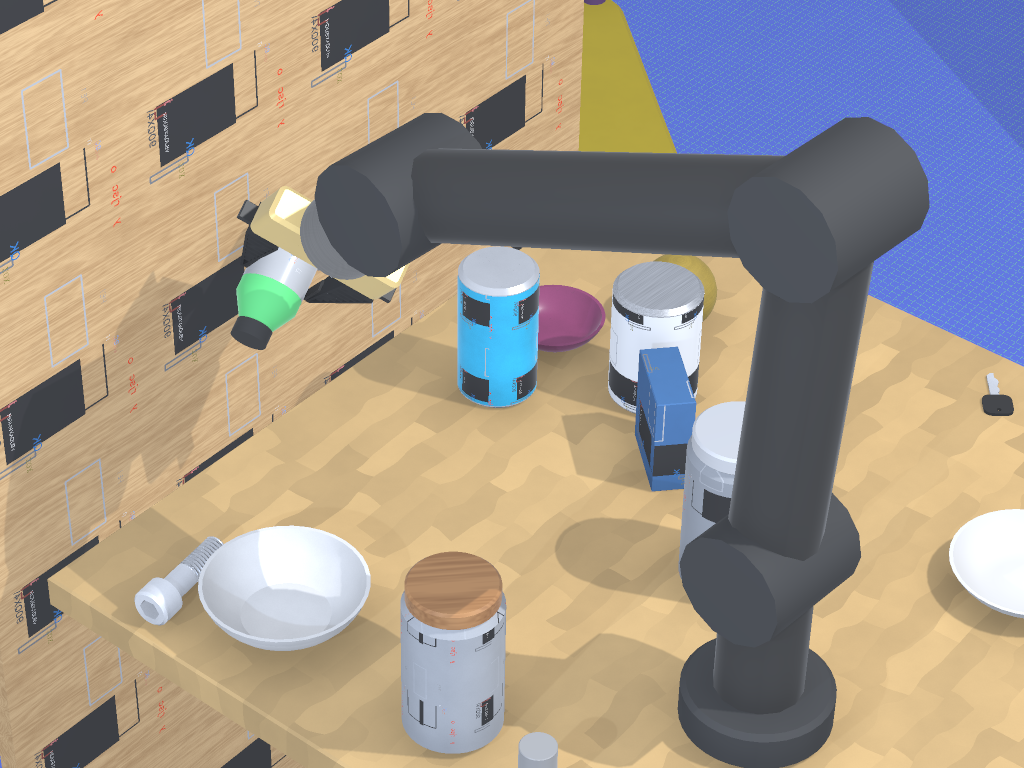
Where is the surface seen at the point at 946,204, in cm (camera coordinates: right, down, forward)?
(57.4, -23.7, 364.2)

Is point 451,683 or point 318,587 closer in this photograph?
point 451,683

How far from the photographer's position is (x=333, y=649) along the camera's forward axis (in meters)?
2.043

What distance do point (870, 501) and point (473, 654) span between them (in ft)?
1.423

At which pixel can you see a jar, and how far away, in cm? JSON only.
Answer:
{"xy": [453, 652], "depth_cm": 189.2}

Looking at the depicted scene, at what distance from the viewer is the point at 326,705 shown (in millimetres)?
1997

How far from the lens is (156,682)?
238.0cm

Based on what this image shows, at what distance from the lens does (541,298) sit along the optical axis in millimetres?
2366

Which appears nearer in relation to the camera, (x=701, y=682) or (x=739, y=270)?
(x=701, y=682)

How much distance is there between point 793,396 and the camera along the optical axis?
176.2 cm

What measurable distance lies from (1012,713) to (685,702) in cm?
24.4

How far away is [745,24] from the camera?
3.996 metres

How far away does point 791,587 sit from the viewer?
6.078 ft

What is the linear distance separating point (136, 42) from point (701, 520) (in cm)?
54.4

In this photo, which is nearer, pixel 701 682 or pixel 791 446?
pixel 791 446

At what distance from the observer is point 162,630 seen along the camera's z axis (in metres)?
2.056

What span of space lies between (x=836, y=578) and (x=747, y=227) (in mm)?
314

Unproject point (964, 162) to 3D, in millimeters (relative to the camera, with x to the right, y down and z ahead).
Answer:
(611, -299, 3722)
